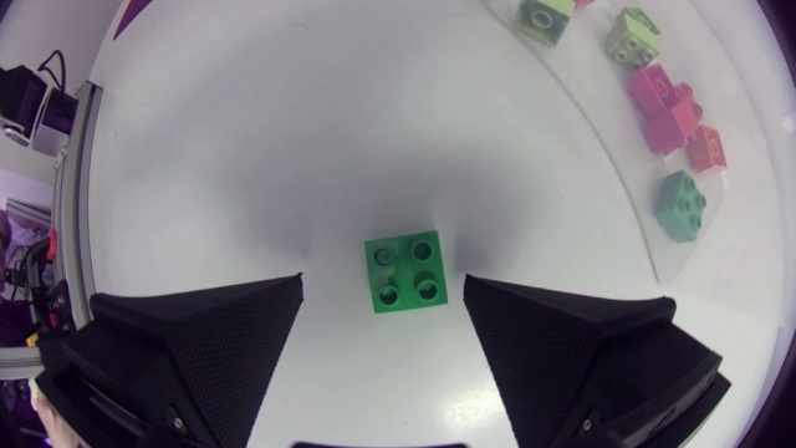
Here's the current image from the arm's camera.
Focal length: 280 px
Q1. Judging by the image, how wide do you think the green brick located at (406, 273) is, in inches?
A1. My estimate is 1.2 inches.

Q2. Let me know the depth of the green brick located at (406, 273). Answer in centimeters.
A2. Around 11.5 centimeters.

